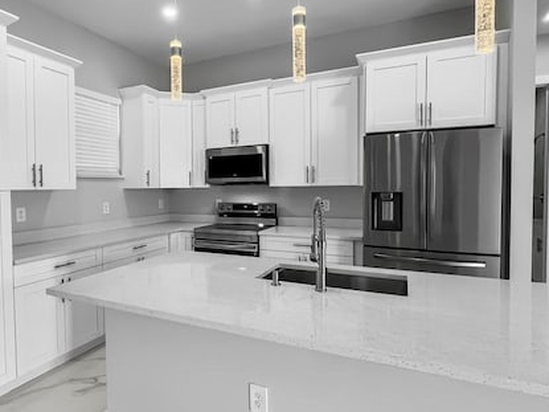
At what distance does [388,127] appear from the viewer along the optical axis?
128 inches

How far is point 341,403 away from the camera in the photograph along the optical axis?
1442 mm

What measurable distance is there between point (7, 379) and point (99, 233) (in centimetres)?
157

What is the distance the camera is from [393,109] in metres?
3.22

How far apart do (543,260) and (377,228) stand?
2.37m

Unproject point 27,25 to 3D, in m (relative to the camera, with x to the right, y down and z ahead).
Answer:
(-2.06, -1.50, 2.74)

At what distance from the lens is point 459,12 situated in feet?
11.8

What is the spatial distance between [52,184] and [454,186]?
303cm

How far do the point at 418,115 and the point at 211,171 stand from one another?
211cm

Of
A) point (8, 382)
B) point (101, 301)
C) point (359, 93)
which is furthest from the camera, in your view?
point (359, 93)

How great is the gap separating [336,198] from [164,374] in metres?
2.78

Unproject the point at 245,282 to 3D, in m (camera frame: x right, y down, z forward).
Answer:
(-0.14, 0.36, 1.70)

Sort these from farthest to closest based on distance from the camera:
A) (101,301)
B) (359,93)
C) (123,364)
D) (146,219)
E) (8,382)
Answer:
(146,219) → (359,93) → (8,382) → (123,364) → (101,301)

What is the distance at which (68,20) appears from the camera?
3111 millimetres

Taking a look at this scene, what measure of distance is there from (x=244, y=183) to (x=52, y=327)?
226 cm

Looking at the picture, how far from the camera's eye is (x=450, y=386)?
1.32 m

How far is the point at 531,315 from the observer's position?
1382 mm

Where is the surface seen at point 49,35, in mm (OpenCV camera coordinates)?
(-1989, -1512, 2945)

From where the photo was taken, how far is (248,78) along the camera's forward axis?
4.34 meters

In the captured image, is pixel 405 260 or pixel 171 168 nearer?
pixel 405 260

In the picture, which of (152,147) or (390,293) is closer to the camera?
(390,293)

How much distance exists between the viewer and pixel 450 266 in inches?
114

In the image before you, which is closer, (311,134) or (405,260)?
(405,260)
